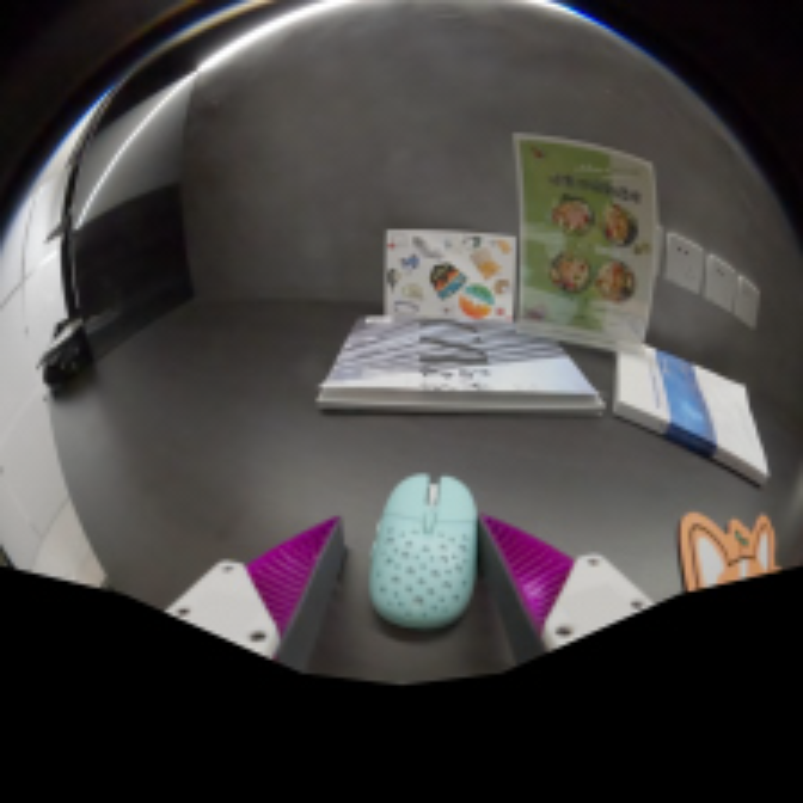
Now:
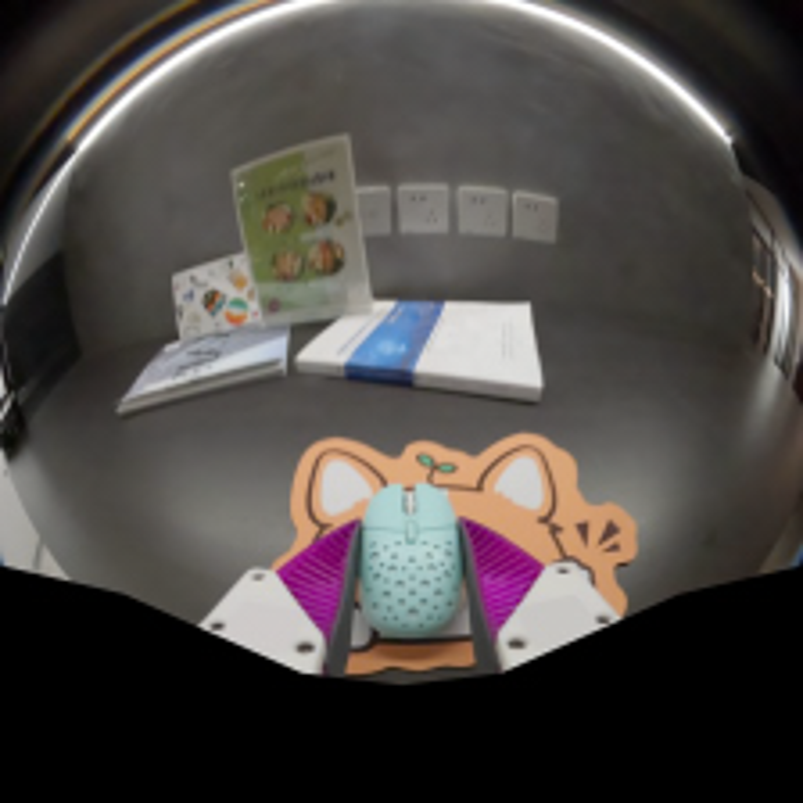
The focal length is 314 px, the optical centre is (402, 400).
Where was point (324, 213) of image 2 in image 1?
[625, 233]
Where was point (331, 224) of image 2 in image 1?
[629, 248]
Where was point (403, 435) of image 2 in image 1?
[722, 511]
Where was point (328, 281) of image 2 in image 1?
[609, 307]
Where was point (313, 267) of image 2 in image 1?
[599, 286]
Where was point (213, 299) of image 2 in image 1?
[446, 276]
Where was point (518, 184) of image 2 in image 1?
[741, 268]
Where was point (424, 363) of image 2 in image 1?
[719, 437]
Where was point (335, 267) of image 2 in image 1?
[621, 295]
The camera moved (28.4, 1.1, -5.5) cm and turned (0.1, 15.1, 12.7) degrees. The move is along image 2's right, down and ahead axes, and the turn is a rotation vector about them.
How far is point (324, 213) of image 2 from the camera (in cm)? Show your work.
In image 1: (625, 233)
Lens distortion: too large to triangulate
Depth by eye ≈ 41.7 cm
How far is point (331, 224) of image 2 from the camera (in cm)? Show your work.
In image 1: (629, 248)
Lens distortion: too large to triangulate
Depth by eye ≈ 42.9 cm
